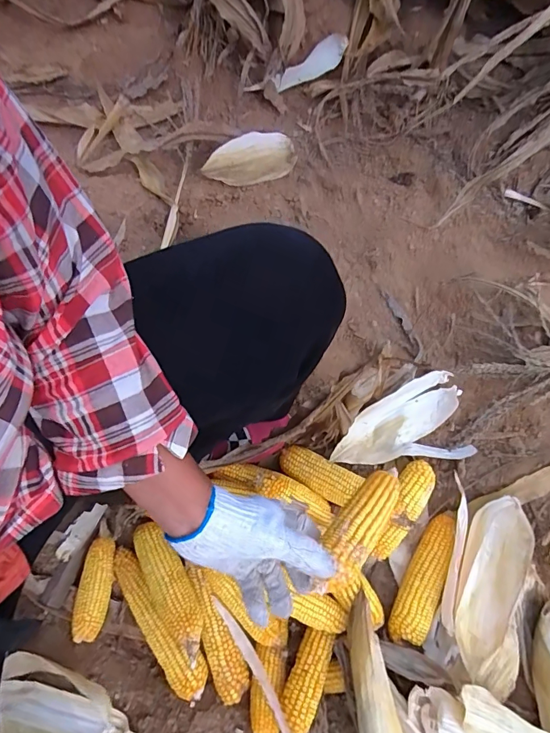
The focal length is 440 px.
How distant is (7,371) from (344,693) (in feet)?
2.089

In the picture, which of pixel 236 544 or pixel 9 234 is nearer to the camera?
pixel 9 234

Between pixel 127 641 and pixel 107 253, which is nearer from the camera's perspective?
pixel 107 253

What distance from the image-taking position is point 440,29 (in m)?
0.858

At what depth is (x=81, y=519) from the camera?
0.670 meters

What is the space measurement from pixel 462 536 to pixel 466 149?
0.795 meters

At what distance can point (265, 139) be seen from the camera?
84.8cm

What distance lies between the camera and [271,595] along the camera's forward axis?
40.8cm

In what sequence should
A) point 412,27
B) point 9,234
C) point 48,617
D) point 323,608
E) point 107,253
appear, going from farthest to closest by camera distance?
point 412,27, point 48,617, point 323,608, point 107,253, point 9,234

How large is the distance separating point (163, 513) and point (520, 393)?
21.97 inches

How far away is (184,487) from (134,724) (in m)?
0.446

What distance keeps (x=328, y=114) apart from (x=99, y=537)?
935 mm

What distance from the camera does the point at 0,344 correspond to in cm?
23.9

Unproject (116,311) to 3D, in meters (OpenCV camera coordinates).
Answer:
(-0.130, -0.045, 0.355)

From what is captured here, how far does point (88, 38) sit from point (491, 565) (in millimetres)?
1324

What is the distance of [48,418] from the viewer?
0.355 meters

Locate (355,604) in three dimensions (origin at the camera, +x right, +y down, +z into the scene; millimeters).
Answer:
(107, 317, 579)

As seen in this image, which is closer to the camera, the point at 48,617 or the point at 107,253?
the point at 107,253

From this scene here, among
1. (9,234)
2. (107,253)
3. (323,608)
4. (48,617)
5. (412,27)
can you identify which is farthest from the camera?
(412,27)

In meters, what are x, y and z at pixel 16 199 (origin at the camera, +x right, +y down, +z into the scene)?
(-0.134, -0.087, 0.226)

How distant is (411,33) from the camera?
0.959 m

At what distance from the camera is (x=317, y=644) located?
58.8 centimetres

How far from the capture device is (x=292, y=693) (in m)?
0.558
